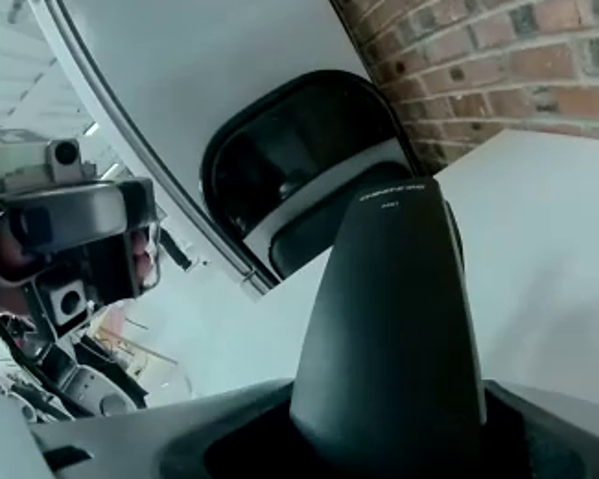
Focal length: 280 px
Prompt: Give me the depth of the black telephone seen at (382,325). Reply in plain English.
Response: About 9.2 centimeters from the camera.

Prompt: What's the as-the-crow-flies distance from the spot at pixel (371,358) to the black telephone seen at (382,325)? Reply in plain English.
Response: 1.2 centimeters

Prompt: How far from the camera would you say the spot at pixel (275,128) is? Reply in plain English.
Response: 55.7 centimeters, roughly.

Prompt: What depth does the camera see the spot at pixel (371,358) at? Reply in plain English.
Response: The spot at pixel (371,358) sits about 8.8 centimeters away.

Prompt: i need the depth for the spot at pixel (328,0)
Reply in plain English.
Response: Maybe 52.8 centimeters.

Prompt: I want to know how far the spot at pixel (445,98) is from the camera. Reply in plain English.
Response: Approximately 49.3 centimeters.

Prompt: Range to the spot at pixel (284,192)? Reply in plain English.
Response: Approximately 60.2 centimeters.

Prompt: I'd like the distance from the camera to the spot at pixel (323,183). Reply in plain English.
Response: Approximately 63.1 centimeters.

